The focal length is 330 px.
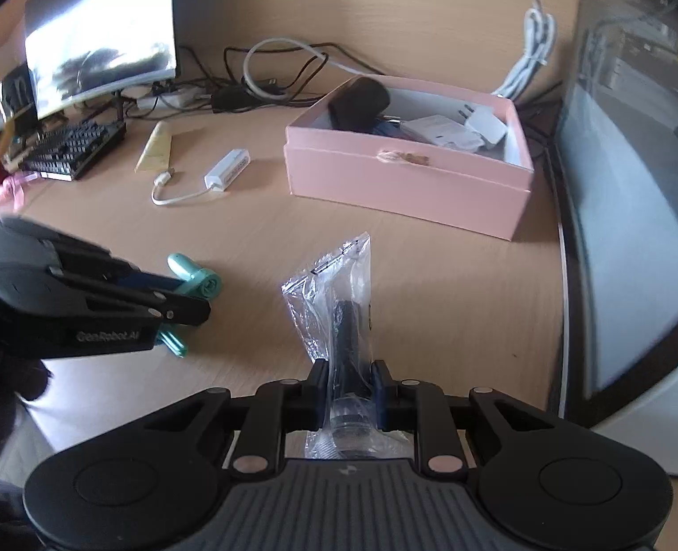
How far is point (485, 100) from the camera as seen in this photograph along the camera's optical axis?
33.0 centimetres

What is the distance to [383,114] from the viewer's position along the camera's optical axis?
1.269 feet

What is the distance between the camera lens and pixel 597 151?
18.4 centimetres

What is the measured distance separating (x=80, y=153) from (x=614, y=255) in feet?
2.145

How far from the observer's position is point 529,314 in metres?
0.201

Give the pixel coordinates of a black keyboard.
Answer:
[73, 144]

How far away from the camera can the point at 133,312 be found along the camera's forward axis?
132 millimetres

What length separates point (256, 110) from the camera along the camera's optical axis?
0.470 m

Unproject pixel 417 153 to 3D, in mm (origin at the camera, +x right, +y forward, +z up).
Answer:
(57, 227, 90)

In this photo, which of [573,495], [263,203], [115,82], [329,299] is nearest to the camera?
[573,495]

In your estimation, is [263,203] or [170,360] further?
[263,203]

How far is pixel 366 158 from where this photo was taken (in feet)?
0.798

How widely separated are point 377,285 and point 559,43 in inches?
15.80

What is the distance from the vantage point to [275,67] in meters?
0.484

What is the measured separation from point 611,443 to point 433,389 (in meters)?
0.053

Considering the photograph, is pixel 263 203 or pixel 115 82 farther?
pixel 115 82

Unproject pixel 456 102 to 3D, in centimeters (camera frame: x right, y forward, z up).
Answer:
(14.0, 34.5, 21.1)

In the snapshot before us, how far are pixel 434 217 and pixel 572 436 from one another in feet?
0.739

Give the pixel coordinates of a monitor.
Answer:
(100, 42)
